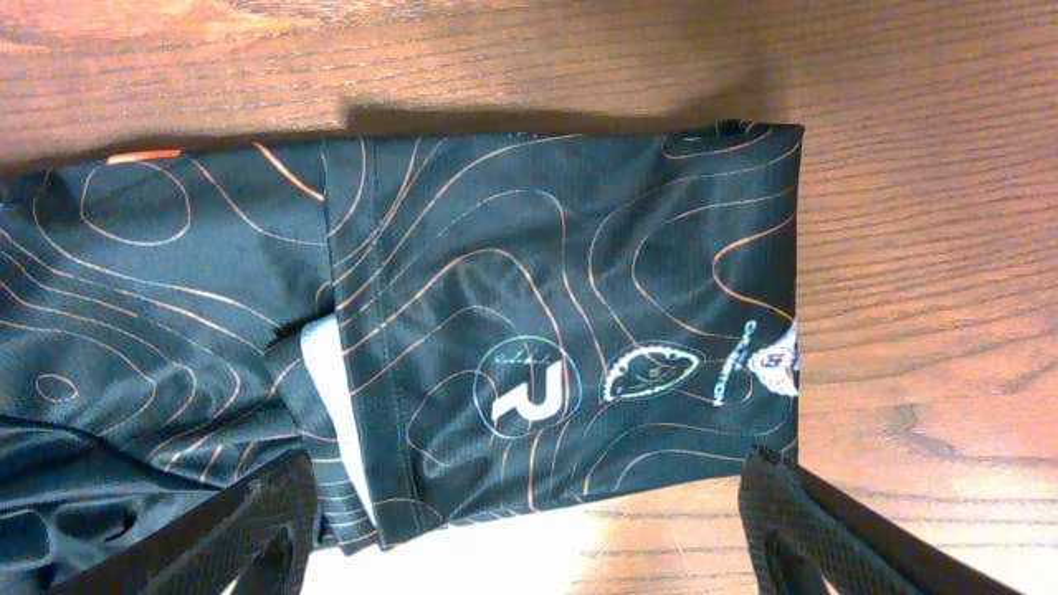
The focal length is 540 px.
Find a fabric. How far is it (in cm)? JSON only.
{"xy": [549, 273], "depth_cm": 21.1}
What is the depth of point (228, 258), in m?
0.206
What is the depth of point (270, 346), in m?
0.220
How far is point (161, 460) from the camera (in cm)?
23.2
